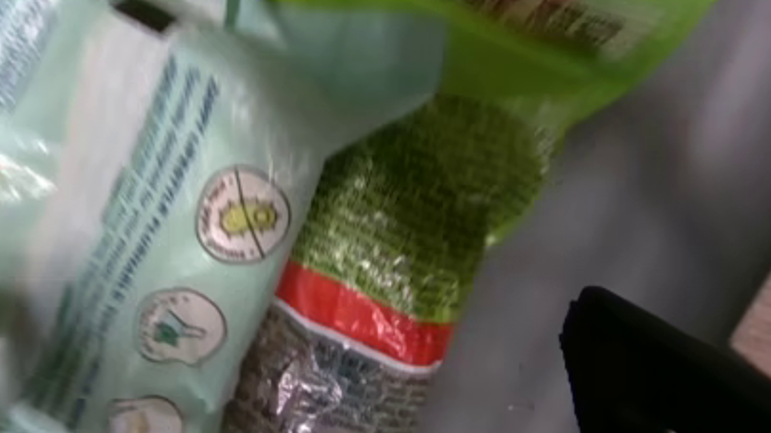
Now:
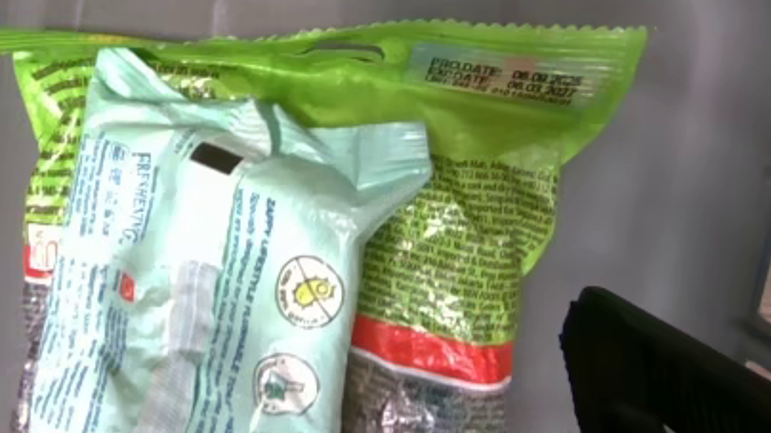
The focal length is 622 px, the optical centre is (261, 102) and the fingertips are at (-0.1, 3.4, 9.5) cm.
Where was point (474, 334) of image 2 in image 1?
[415, 306]
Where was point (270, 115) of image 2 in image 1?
out of view
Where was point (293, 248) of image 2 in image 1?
[233, 154]
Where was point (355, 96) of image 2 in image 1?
out of view
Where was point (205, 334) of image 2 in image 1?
[86, 244]
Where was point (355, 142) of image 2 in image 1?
[340, 33]
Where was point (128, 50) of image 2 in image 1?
out of view
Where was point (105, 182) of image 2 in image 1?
out of view
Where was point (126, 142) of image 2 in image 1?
out of view
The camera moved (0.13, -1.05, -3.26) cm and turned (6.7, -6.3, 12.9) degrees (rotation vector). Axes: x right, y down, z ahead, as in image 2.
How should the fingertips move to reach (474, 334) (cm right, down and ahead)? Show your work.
In image 1: (415, 306)
Lens distortion: small
With the camera's turn undone = (415, 306) rotated by (-6.7, 6.3, -12.9) degrees = (553, 348)
Disparity in x = 553 - 474 = 79 px
Pixels from centre = 553 - 261 = 292 px
Depth = (focal length · move right - pixels from centre · move ahead) / disparity = (622 · 0.13 - 292 · (-3.26)) / 79 = (80.86 - (-951.92)) / 79 = 1032.78 / 79 = 13.1 cm
Right of the camera = (x - centre x) · depth / focal length = (474 - 261) · 13.1 / 622 = 4.5 cm
Down from the camera = (y - centre y) · depth / focal length = (334 - 102) · 13.1 / 622 = 4.9 cm
Offset = (right, down, depth) - fingertips = (4.5, 4.9, 13.1) - (-0.1, 3.4, 9.5) = (4.6, 1.5, 3.6) cm
Would the fingertips close on that exact spot? no
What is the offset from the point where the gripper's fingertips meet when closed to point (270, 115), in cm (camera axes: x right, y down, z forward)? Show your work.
In image 1: out of view, so can't triangulate
Depth by eye ≈ 13.1 cm
Right of the camera = (x - centre x) · depth / focal length = (270 - 261) · 13.1 / 622 = 0.2 cm
Down from the camera = (y - centre y) · depth / focal length = (115 - 102) · 13.1 / 622 = 0.3 cm
Offset = (right, down, depth) - fingertips = (0.2, 0.3, 13.1) - (-0.1, 3.4, 9.5) = (0.3, -3.1, 3.6) cm
Would the fingertips close on that exact spot? no
